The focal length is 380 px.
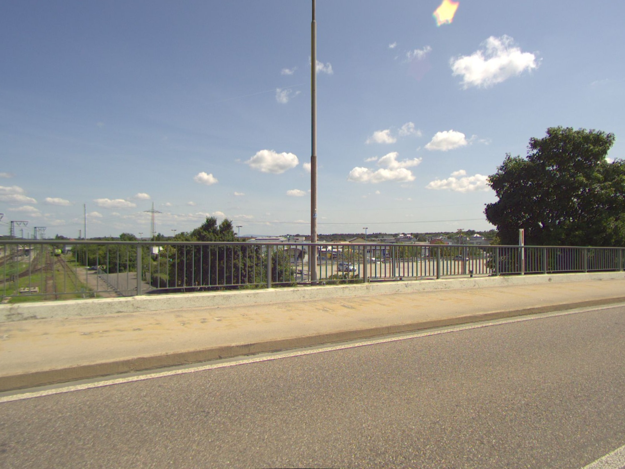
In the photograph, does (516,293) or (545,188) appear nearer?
(516,293)

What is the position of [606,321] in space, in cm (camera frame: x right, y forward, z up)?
(532, 711, -152)

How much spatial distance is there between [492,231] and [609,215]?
25.6ft

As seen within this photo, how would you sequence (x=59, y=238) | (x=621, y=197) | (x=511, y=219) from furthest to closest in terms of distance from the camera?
(x=511, y=219), (x=621, y=197), (x=59, y=238)

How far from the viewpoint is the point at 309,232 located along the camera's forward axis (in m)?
8.76

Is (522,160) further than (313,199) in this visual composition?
Yes

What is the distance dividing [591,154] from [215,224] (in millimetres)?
37821

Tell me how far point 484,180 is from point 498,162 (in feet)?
4.66

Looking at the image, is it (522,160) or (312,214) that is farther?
(522,160)

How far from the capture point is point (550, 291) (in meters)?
9.80

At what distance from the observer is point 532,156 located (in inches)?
944

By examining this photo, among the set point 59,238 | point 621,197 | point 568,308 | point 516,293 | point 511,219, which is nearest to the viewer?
point 59,238

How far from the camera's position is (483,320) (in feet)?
22.8

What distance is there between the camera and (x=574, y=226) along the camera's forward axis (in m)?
21.5

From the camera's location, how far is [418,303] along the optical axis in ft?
25.0

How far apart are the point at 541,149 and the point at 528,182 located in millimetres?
3325

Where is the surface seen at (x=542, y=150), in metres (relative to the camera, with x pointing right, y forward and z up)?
(13.71, 23.45, 4.80)

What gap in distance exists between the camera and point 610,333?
6.27 metres

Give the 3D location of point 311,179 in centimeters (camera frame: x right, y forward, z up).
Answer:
(-3, 877, 119)

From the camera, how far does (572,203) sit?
1020 inches

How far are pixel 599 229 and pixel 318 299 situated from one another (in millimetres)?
19296

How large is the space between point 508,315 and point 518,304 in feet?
2.42

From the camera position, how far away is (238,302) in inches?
287
